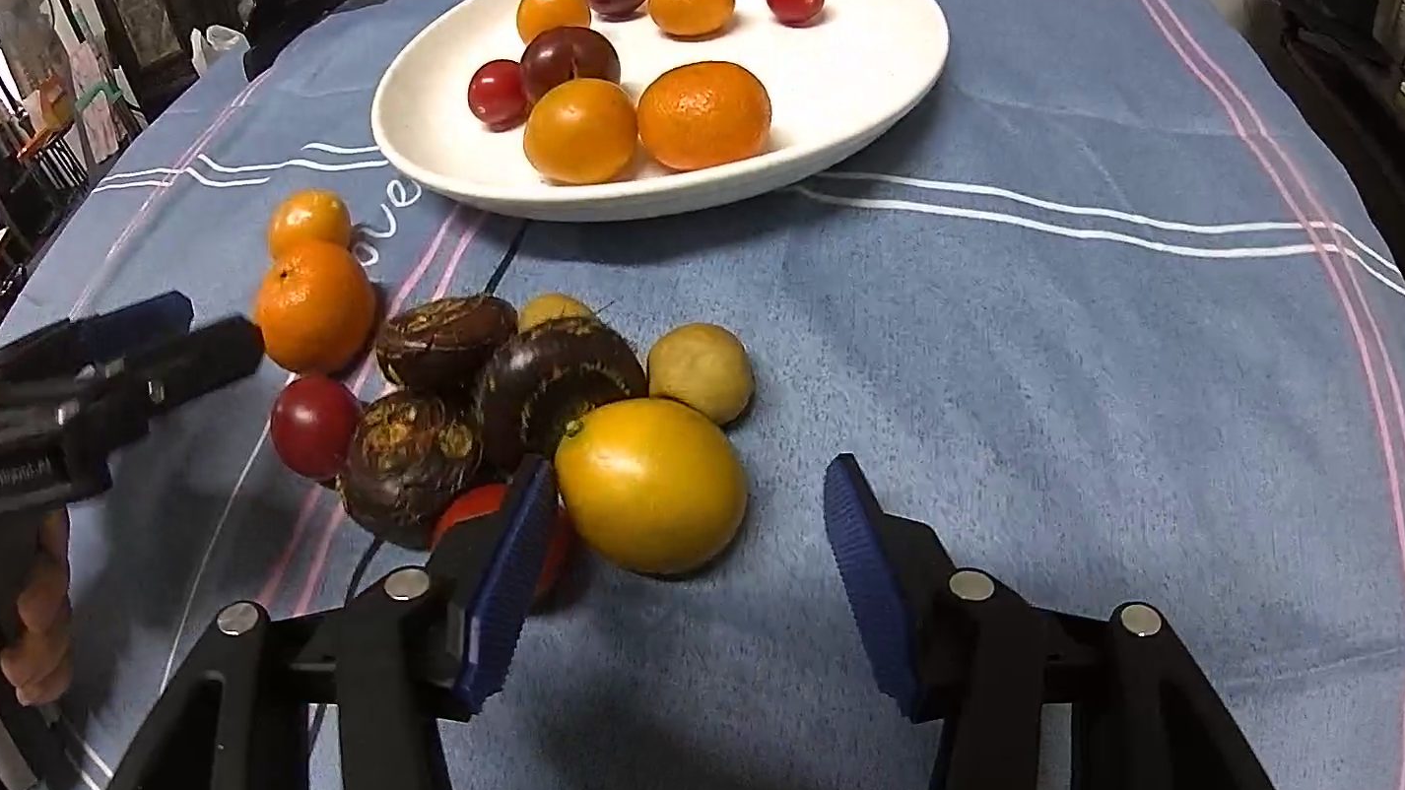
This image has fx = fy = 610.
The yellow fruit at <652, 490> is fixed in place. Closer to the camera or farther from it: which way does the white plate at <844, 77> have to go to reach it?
Closer.

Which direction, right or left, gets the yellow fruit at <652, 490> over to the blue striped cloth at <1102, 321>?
Right.

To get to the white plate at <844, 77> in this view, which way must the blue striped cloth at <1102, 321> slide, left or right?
Left.

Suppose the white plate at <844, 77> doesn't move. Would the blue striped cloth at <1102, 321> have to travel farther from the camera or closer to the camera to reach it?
Farther.

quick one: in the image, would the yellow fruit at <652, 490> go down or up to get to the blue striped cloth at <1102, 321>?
Up.

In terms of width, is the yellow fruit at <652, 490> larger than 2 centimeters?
Yes.

